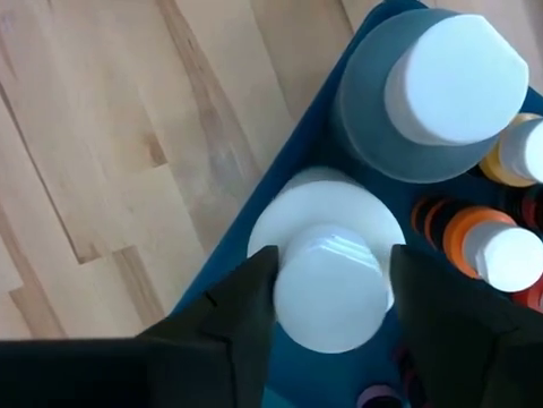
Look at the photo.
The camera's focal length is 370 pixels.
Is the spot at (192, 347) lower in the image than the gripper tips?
yes
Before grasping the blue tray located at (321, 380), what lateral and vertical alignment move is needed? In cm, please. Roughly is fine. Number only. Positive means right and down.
0, 16
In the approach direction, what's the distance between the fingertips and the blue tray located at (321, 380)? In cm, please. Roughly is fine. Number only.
11
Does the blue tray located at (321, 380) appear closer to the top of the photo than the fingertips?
no
